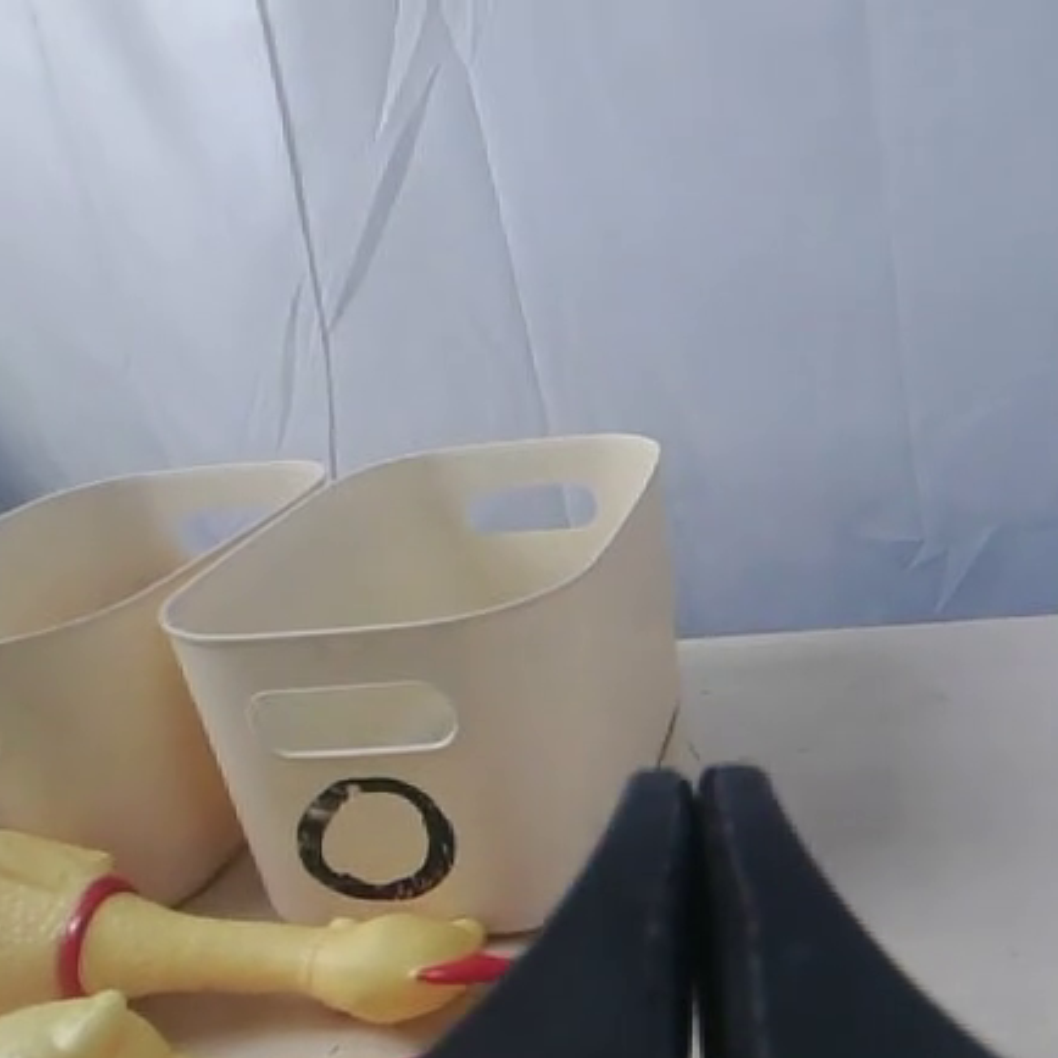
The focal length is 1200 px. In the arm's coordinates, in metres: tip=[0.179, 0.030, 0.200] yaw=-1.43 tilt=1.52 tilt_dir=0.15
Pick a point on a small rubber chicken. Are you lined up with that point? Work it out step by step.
Small rubber chicken: at (30, 920)
Spot straight below the gripper: below the image
Gap right in the image: about -0.265 m
Gap up in the image: about 0.254 m
Image right, in the arm's axes = (cos(yaw), sin(yaw)) = (cos(-1.43), sin(-1.43)) = (0.140, -0.990)
Image up, in the arm's axes = (-sin(yaw), cos(yaw)) = (0.990, 0.140)
Move = gap right * image right + gap up * image up = -0.265 * (0.140, -0.990) + 0.254 * (0.990, 0.140) = (0.214, 0.298) m
New position = tip + move = (0.179, 0.030) + (0.214, 0.298) = (0.393, 0.328) m
Distance to move = sqrt(0.214^2 + 0.298^2) = 0.367 m
Lined up (within 0.02 m)? 0.367 >= 0.02, so no
